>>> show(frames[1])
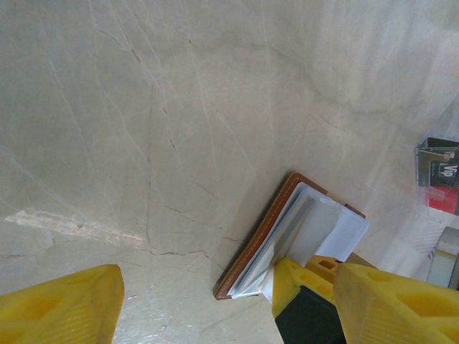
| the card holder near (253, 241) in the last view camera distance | 7 inches |
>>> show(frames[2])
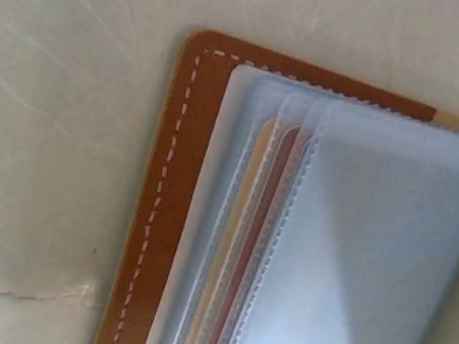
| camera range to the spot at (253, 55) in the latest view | 4 inches |
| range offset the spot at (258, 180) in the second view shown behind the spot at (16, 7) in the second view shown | 1 inch |
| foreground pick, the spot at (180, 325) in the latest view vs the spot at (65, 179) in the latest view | The spot at (65, 179) in the latest view |
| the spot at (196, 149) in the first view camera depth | 5 inches |
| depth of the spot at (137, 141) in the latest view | 4 inches |
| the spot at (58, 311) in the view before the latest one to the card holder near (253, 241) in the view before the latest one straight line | 5 inches |
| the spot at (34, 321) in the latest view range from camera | 4 inches |
